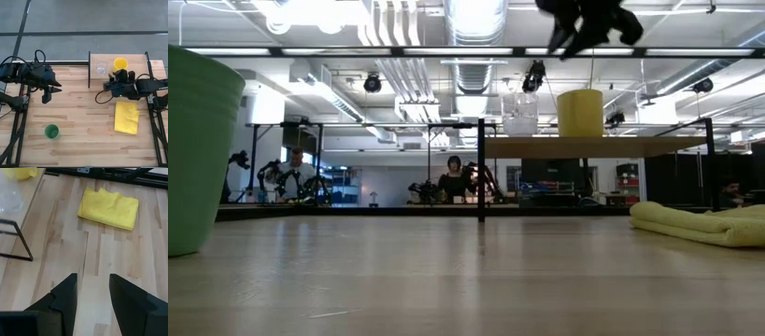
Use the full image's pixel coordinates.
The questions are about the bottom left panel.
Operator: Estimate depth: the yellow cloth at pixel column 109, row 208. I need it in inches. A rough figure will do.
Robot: 25 in
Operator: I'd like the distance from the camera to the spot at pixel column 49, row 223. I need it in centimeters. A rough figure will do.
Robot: 57 cm
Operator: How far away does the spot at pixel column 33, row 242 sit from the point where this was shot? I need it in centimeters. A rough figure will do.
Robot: 52 cm
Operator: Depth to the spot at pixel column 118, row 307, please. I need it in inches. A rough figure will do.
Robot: 4 in
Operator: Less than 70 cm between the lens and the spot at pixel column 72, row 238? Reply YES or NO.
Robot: YES
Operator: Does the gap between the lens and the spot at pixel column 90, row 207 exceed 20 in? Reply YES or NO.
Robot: YES
